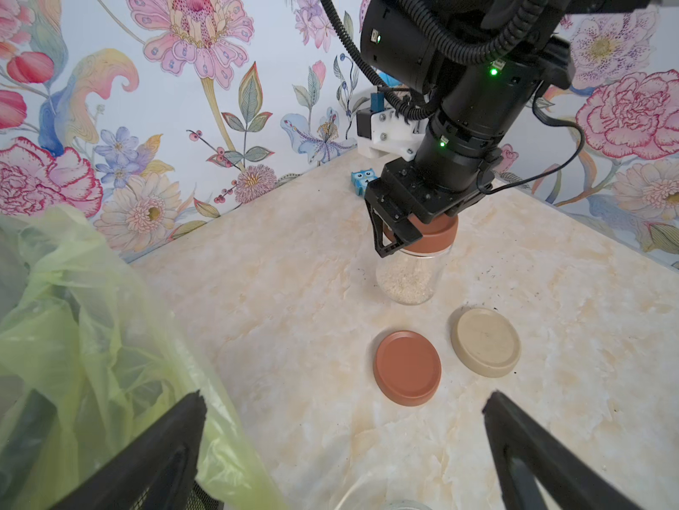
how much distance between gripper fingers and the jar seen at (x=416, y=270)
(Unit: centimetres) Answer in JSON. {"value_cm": 25.0}
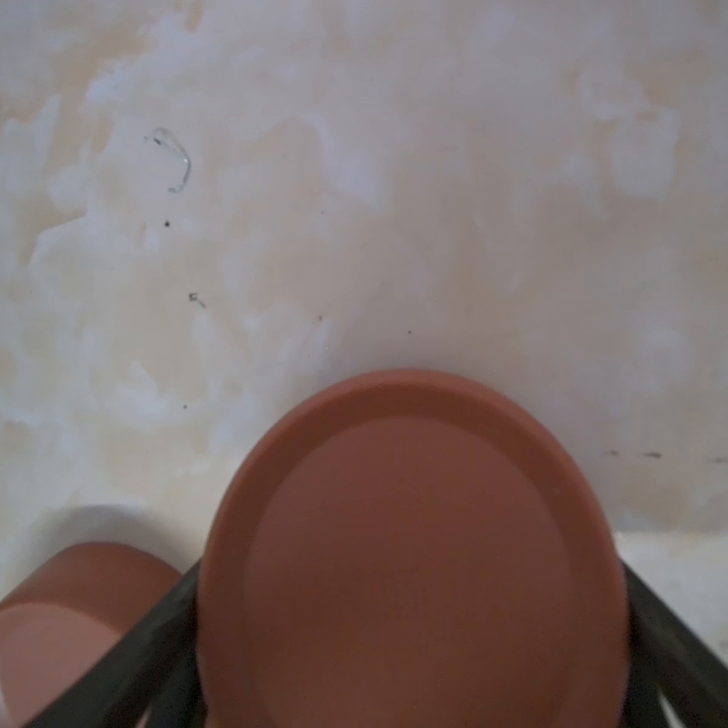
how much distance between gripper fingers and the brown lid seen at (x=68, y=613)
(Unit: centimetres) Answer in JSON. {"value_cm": 10.0}
